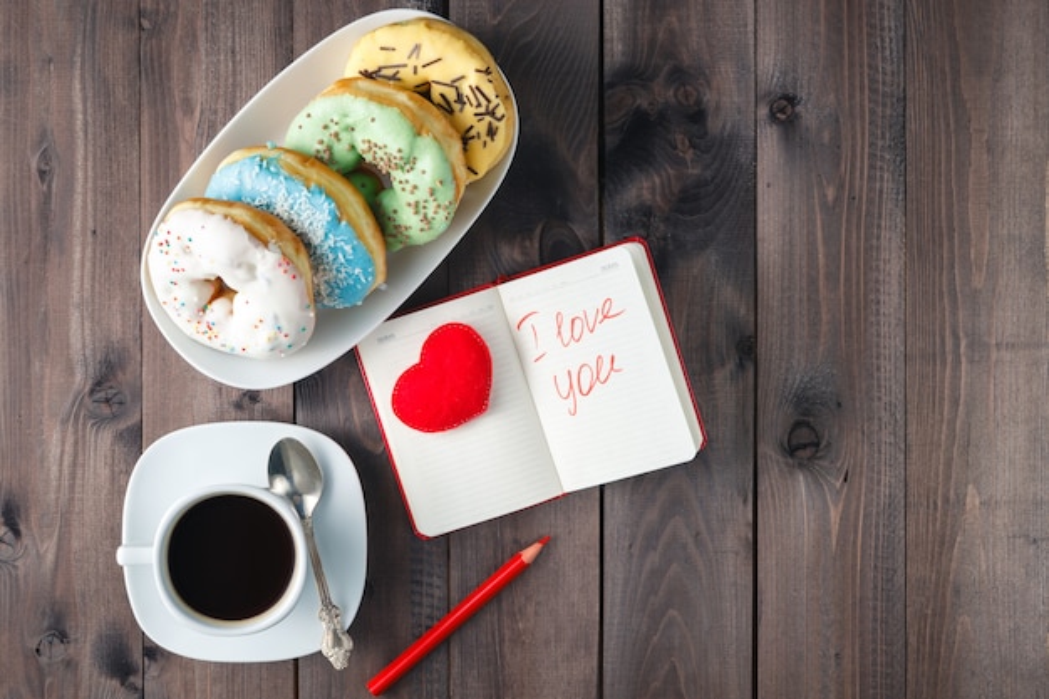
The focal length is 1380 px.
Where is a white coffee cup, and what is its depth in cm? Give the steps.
Position in the image: (227, 559)
Edges: (118, 557), (307, 560)
Size in the image = √((307 - 118)² + (560 - 557)²) = 189 px
Physical size ≈ 10.9 cm
Distance from the camera = focal length × physical size / size in the image = 1380 × 10.9 / 189 = 79.6 cm
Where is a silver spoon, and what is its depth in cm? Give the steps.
Position in the image: (304, 502)
Edges: (285, 438), (342, 667)
Size in the image = √((342 - 285)² + (667 - 438)²) = 236 px
Physical size ≈ 13.9 cm
Distance from the camera = focal length × physical size / size in the image = 1380 × 13.9 / 236 = 81.3 cm
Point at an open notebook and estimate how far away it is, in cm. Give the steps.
Position in the image: (542, 391)
Edges: (394, 461), (669, 331)
Size in the image = √((669 - 394)² + (461 - 331)²) = 304 px
Physical size ≈ 18.7 cm
Distance from the camera = focal length × physical size / size in the image = 1380 × 18.7 / 304 = 84.9 cm
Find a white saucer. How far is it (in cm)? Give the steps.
Position in the image: (247, 468)
Edges: (146, 450), (351, 621)
Size in the image = √((351 - 146)² + (621 - 450)²) = 267 px
Physical size ≈ 15.9 cm
Distance from the camera = focal length × physical size / size in the image = 1380 × 15.9 / 267 = 82.2 cm
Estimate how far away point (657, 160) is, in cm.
86.4
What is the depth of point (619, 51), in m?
0.865
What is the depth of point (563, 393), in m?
0.850
